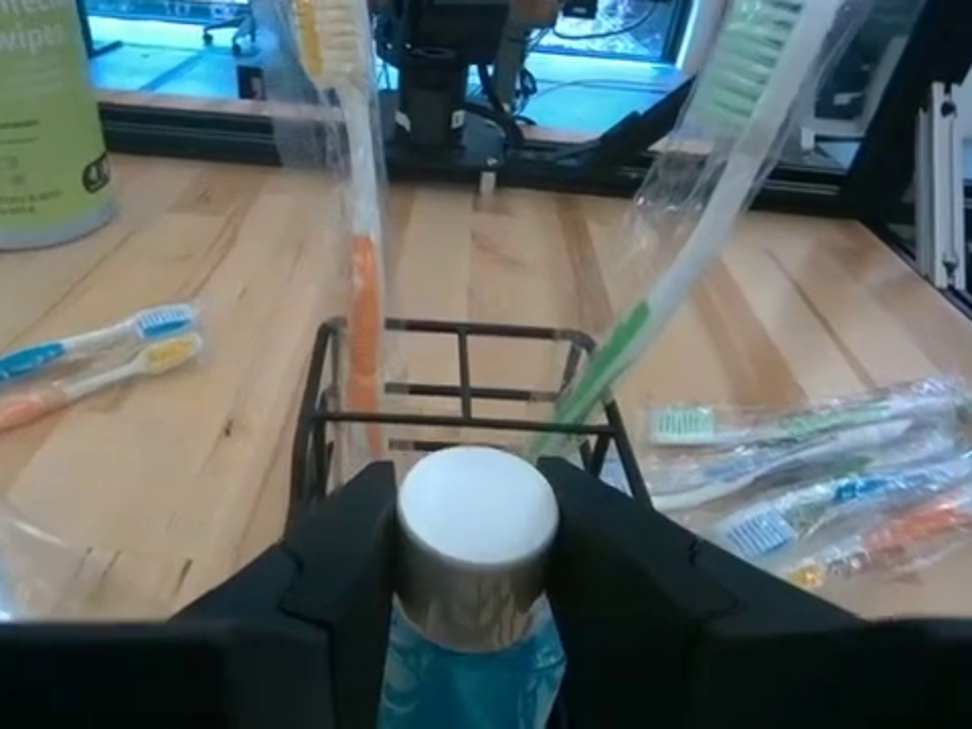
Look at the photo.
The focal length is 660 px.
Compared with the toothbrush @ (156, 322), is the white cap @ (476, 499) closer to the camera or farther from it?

Closer

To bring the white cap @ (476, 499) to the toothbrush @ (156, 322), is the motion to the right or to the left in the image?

Left

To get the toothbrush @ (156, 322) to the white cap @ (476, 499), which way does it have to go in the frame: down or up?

Down

